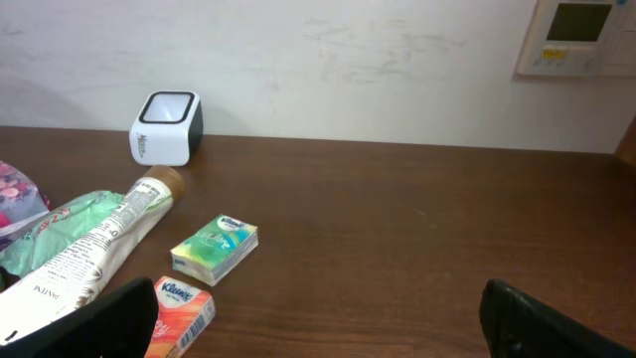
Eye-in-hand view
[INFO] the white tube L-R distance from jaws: 202 mm left
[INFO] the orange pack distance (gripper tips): 208 mm
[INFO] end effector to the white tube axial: 159 mm
